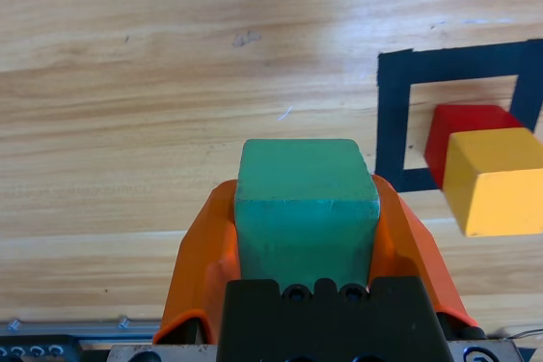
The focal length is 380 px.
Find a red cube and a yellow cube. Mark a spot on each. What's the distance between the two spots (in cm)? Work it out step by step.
Red cube: at (451, 118), depth ≈ 22.1 cm
Yellow cube: at (502, 177), depth ≈ 17.2 cm
Difference in the image plane ≈ 3.4 cm
Depth difference = 22.1 − 17.2 = 4.9 cm
Distance = √(difference in the image plane² + depth difference²) = √(3.4² + 4.9²) = 6.0 cm
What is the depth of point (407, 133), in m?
0.250
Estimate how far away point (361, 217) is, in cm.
10.7
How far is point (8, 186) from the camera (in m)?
0.291
